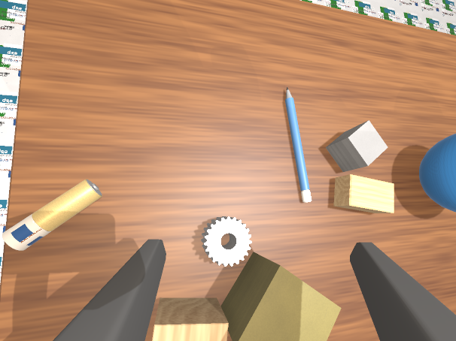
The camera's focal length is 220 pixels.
fingertip plane to the gear:
3.4 centimetres
fingertip plane to the battery:
2.8 centimetres
fingertip plane to the pen:
10.3 centimetres
fingertip plane to the ball:
8.5 centimetres
fingertip plane to the block at column 363, row 194:
7.7 centimetres
